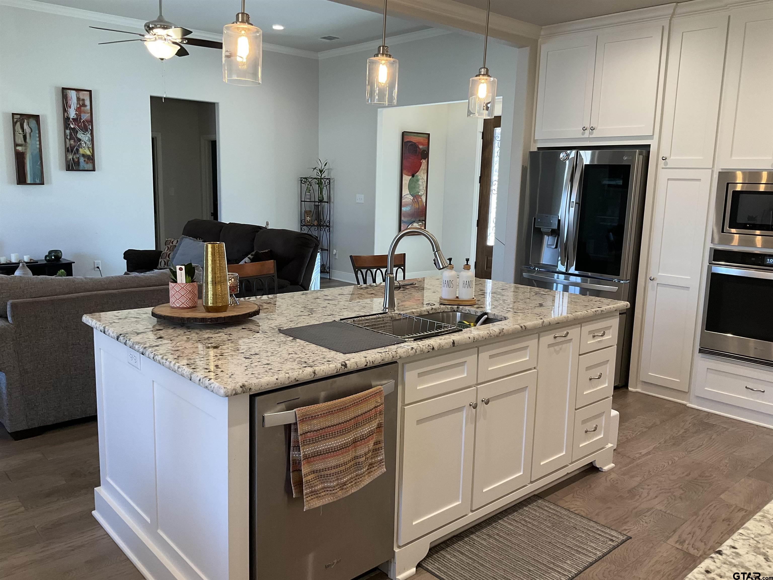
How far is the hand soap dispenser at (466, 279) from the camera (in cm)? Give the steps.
Opposite edges: (467, 258), (466, 300)
Real span ≈ 21.7 cm
Span in the image = √((467 − 466)² + (300 − 258)²) = 42 px
Focal length ≈ 650 px
Distance = focal length × real span ÷ span in the image = 650 × 21.7 ÷ 42 = 335.8 cm
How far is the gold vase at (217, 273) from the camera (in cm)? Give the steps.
Opposite edges: (216, 242), (215, 312)
Real span ≈ 29.4 cm
Span in the image = √((216 − 215)² + (312 − 242)²) = 70 px
Distance = focal length × real span ÷ span in the image = 650 × 29.4 ÷ 70 = 273.0 cm
